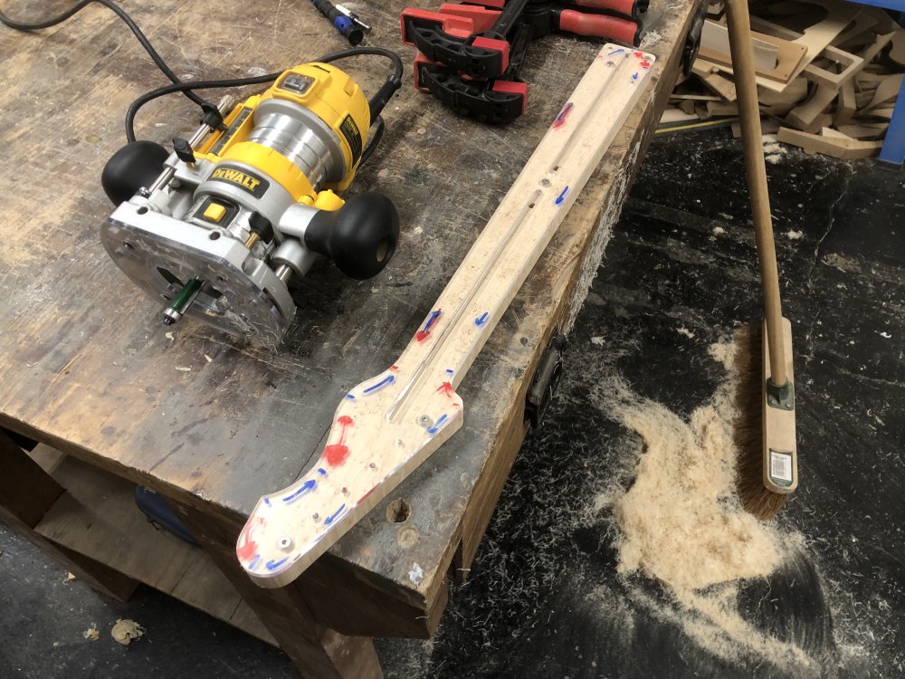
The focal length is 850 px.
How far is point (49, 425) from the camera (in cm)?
75.3
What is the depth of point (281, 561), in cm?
63.1
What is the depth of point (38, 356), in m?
0.80
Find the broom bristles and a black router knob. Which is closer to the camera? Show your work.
Broom bristles: pixel (751, 426), depth ≈ 136.1 cm
Black router knob: pixel (357, 234), depth ≈ 74.1 cm
Comparison: 74.1 < 136.1
Closer: black router knob
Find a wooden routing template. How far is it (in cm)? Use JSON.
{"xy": [444, 339], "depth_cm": 74.2}
